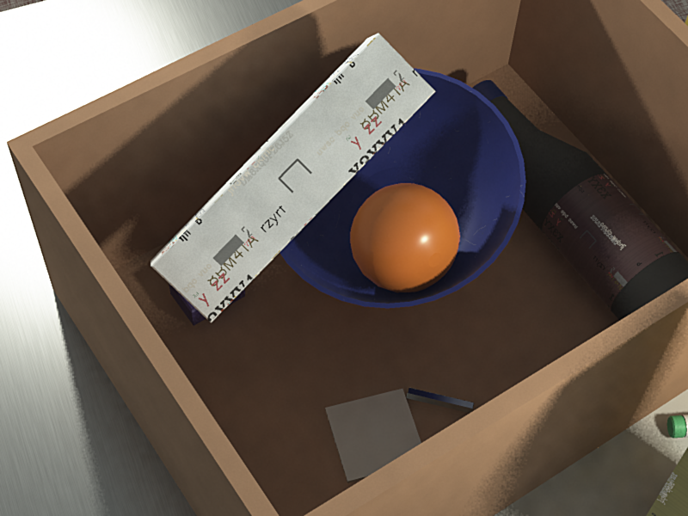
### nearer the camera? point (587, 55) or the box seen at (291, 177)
box seen at (291, 177)

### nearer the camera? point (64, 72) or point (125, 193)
point (125, 193)

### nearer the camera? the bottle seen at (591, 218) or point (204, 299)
point (204, 299)

